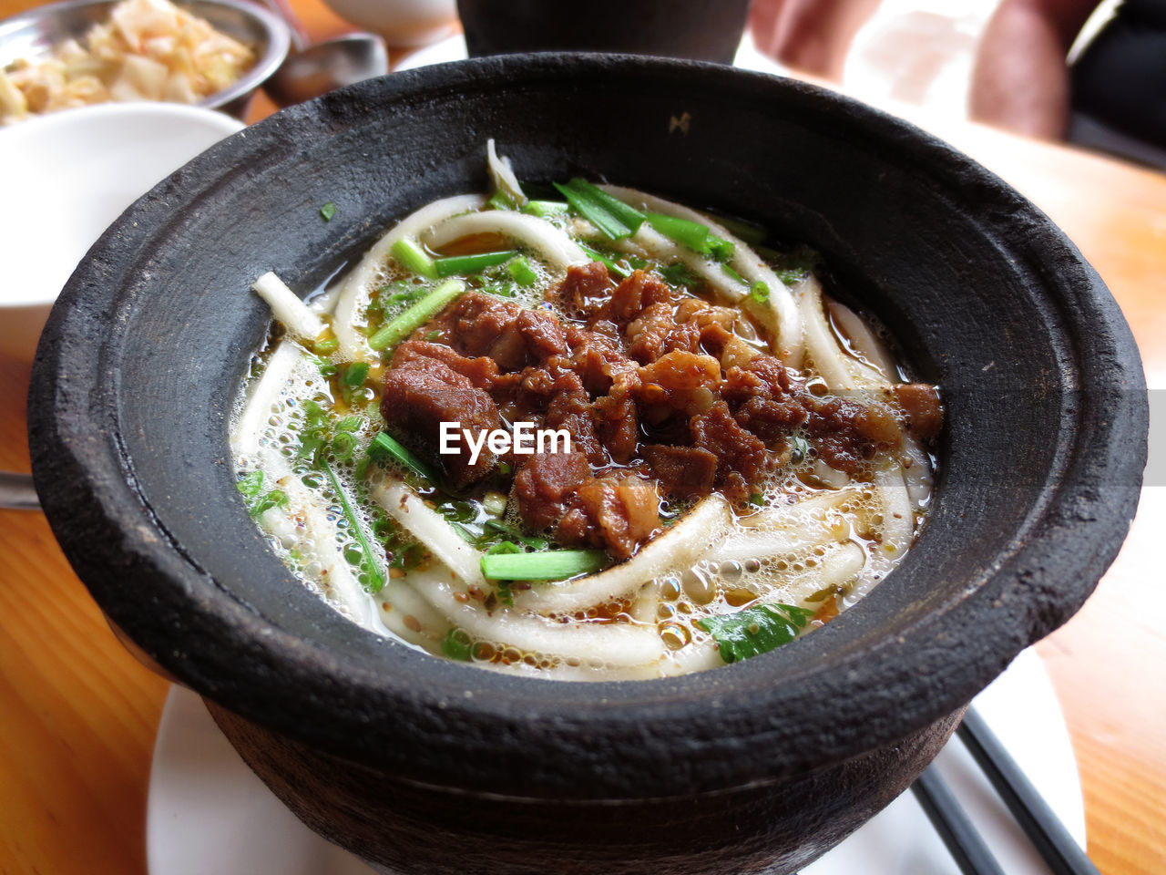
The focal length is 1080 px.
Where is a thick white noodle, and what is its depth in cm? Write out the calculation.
Pixel: (540, 627)
Edge pixels: (409, 580), (659, 657)
Size in pixels = sqrt((659 - 409)^2 + (657 - 580)^2) = 262 px
True size: about 4.4 cm
Distance = focal length * true size / size in pixels = 1080 * 4.4 / 262 = 18.1 cm
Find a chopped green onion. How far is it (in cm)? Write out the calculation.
Pixel: (358, 533)
Edge pixels: (327, 462), (378, 591)
Size in pixels = sqrt((378 - 327)^2 + (591 - 462)^2) = 139 px
True size: about 2.5 cm
Distance = focal length * true size / size in pixels = 1080 * 2.5 / 139 = 19.4 cm
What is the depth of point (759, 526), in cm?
20.0
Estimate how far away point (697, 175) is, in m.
0.248
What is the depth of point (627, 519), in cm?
19.0
